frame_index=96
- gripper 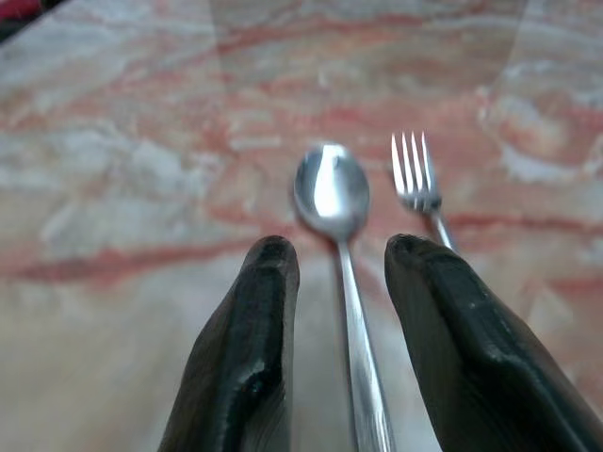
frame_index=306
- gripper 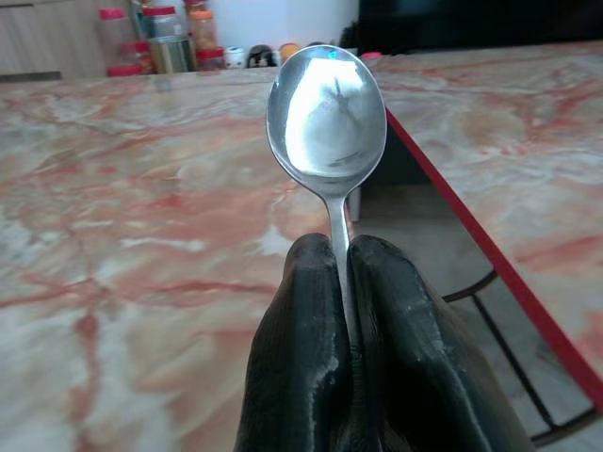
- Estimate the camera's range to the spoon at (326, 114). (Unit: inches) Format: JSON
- {"answer_in": 4.9}
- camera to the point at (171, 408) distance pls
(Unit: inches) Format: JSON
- {"answer_in": 6.6}
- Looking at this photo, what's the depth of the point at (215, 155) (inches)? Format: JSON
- {"answer_in": 16.1}
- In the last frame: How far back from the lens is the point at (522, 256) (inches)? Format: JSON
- {"answer_in": 9.3}
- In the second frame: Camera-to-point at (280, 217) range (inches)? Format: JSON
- {"answer_in": 11.6}
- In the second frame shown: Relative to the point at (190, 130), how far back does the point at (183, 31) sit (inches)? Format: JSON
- {"answer_in": 24.7}
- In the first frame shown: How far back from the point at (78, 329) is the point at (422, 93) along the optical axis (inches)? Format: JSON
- {"answer_in": 5.2}
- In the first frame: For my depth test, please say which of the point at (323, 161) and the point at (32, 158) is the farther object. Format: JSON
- {"answer": "point at (32, 158)"}
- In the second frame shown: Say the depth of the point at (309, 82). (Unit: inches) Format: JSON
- {"answer_in": 4.9}
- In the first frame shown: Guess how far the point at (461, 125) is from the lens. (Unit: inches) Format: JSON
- {"answer_in": 9.2}
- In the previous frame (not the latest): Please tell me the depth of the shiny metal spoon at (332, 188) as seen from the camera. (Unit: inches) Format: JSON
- {"answer_in": 6.7}
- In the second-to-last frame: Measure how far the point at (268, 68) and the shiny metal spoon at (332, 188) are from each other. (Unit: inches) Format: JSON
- {"answer_in": 7.0}
